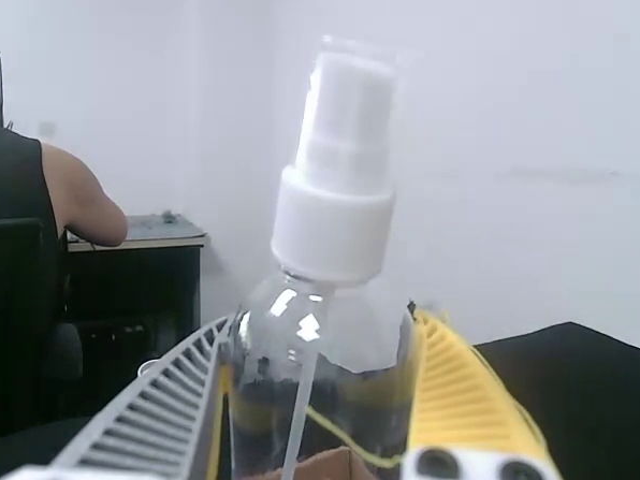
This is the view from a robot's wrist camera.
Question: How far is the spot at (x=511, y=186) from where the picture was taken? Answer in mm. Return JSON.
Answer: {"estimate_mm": 897}

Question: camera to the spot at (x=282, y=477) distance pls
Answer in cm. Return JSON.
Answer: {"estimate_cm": 11.0}

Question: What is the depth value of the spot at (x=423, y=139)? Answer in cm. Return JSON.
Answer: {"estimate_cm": 106.2}

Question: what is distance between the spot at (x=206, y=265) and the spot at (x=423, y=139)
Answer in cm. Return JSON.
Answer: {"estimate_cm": 110.0}

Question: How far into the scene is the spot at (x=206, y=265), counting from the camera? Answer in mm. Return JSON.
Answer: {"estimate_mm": 1880}

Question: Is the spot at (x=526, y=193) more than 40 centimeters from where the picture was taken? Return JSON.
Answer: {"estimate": true}

